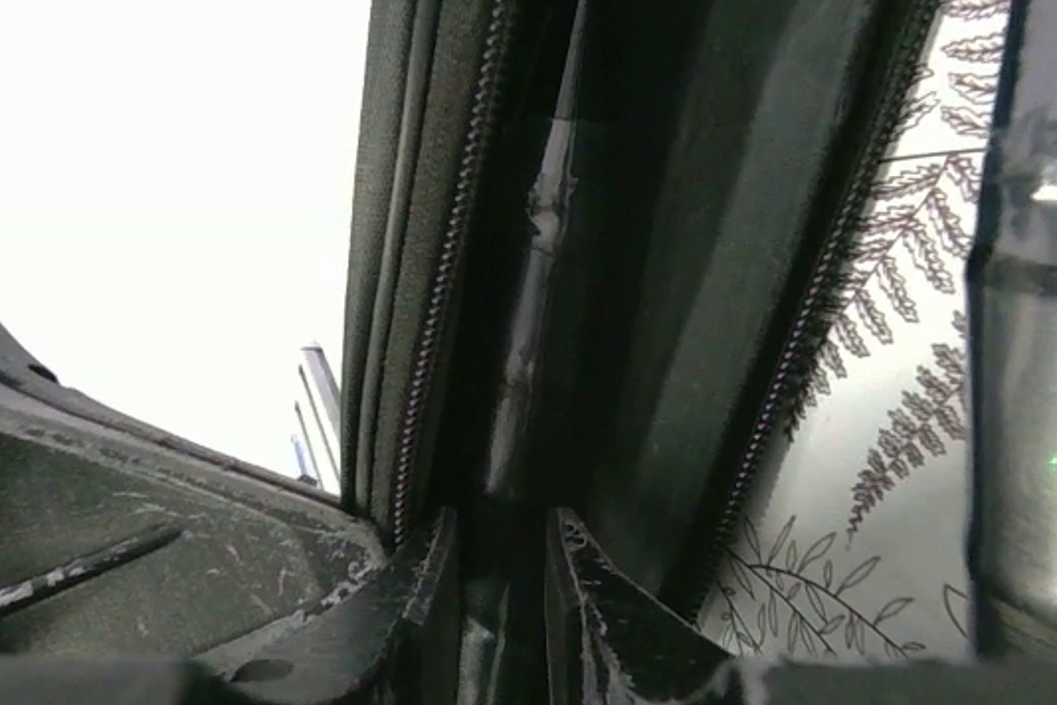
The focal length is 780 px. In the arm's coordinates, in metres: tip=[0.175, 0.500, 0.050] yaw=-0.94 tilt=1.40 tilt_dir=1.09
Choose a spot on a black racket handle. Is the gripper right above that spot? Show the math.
Black racket handle: pixel (529, 284)
Where the gripper would land: (497, 531)
Offset right in the picture ≈ 0.028 m
Offset up in the picture ≈ 0.039 m
Picture right, in the arm's axes = (cos(yaw), sin(yaw)) = (cos(-0.94), sin(-0.94)) = (0.590, -0.808)
Picture up, in the arm's axes = (-sin(yaw), cos(yaw)) = (0.808, 0.590)
Move = offset right × picture right + offset up × picture up = 0.028 × (0.590, -0.808) + 0.039 × (0.808, 0.590) = (0.048, 0.000) m
New position = tip + move = (0.175, 0.500) + (0.048, 0.000) = (0.223, 0.500) m
Length of the move = √(0.048² + 0.000²) = 0.048 m
Lined up (within 0.02 m)? 0.048 ≥ 0.02, so no
